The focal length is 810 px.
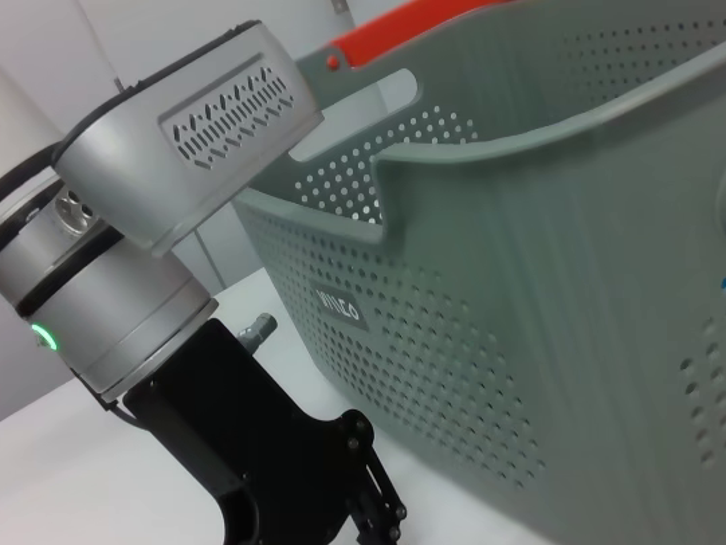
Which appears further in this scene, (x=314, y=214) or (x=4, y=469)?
(x=4, y=469)

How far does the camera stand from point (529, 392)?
0.29 metres

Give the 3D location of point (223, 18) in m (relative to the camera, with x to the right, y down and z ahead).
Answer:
(-0.135, -0.247, 0.798)

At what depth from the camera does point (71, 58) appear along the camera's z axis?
762 millimetres

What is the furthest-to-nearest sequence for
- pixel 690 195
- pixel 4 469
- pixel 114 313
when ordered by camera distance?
pixel 4 469
pixel 114 313
pixel 690 195

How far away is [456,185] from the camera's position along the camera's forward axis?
0.25 m

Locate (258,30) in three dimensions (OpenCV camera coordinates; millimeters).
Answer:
(-35, -80, 271)

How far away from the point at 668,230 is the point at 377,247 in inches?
4.49

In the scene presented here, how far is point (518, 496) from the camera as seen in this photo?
1.137ft

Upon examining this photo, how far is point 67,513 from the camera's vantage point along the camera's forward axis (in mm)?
537

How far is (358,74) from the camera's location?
1.853 ft

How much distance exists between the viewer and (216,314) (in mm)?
737

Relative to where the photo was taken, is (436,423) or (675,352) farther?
(436,423)

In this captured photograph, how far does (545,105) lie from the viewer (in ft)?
1.92

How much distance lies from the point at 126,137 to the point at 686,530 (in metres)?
0.24

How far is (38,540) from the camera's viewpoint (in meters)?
0.52

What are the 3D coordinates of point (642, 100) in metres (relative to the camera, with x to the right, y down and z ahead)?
(0.075, -0.047, 0.220)

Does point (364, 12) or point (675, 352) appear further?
point (364, 12)

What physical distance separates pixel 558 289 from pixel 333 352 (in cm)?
23.6

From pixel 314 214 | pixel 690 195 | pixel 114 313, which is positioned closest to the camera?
pixel 690 195

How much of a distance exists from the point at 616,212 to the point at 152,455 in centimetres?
41.4

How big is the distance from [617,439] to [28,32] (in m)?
0.66

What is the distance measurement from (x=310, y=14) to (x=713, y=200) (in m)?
0.64
